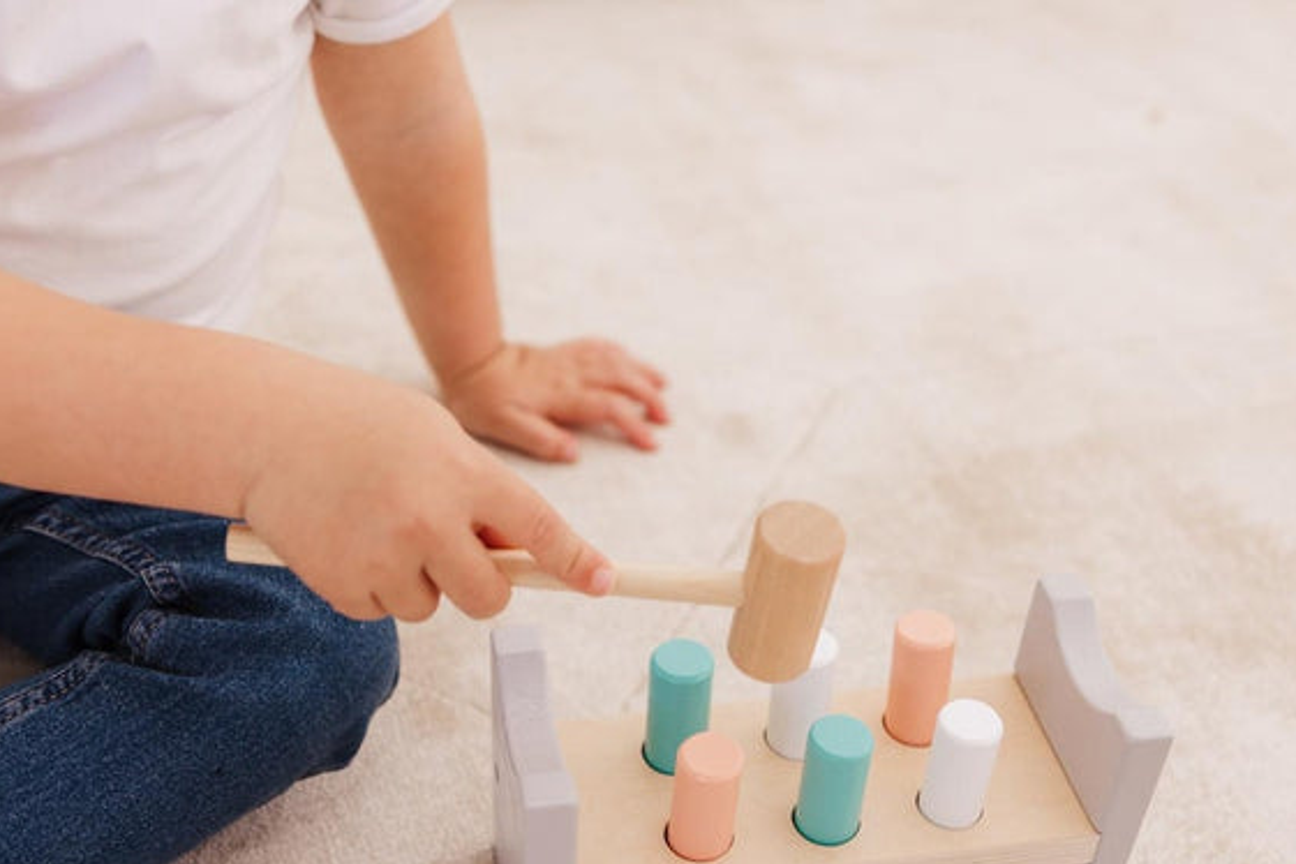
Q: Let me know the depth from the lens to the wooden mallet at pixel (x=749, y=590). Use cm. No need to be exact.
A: 75
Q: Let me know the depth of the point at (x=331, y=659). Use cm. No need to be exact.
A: 87
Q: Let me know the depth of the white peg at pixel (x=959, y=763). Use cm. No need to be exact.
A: 81
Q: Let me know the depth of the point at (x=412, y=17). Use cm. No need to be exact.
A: 93
